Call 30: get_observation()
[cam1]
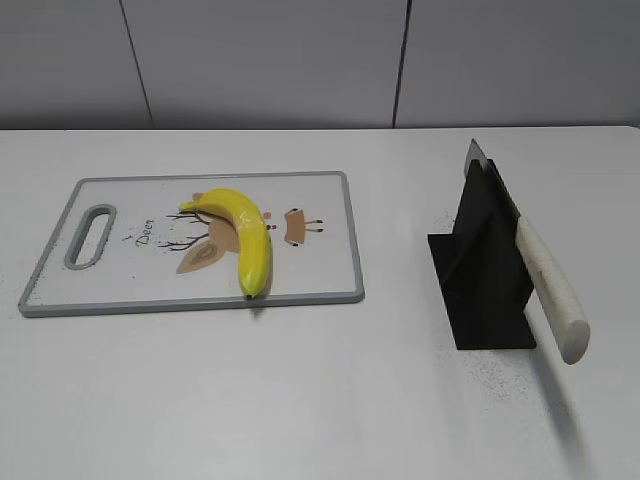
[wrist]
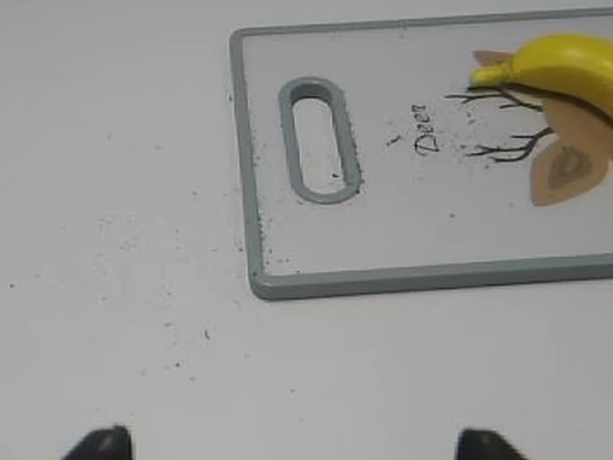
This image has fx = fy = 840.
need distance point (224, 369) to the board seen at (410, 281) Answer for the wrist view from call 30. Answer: 0.107 m
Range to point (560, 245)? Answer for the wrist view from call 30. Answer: 0.452 m
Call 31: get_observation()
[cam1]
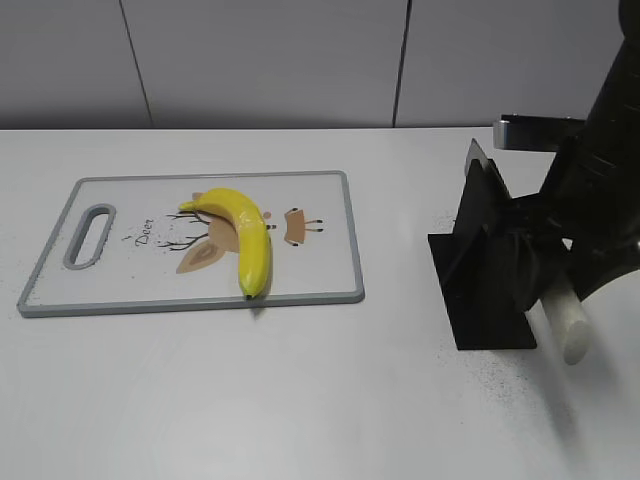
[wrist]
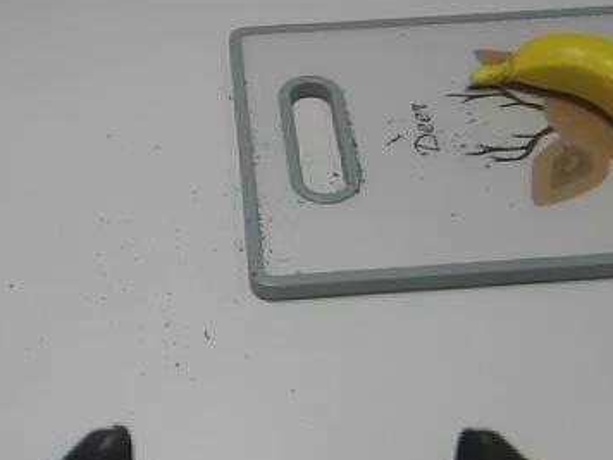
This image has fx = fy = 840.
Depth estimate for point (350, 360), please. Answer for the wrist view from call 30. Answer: 0.407 m
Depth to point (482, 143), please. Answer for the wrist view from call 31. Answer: 0.502 m
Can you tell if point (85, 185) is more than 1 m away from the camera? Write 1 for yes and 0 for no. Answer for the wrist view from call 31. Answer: 0
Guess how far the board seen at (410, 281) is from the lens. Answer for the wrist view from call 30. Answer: 0.436 m
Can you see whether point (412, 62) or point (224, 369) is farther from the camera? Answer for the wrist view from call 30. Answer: Point (412, 62)
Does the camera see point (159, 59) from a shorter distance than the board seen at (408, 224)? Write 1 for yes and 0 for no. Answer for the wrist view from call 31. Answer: 0
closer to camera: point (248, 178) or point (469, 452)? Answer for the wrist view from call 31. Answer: Point (469, 452)
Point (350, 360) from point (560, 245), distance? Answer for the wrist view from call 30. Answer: 0.133 m
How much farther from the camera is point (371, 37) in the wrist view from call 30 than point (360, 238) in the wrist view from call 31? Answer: 0.123 m
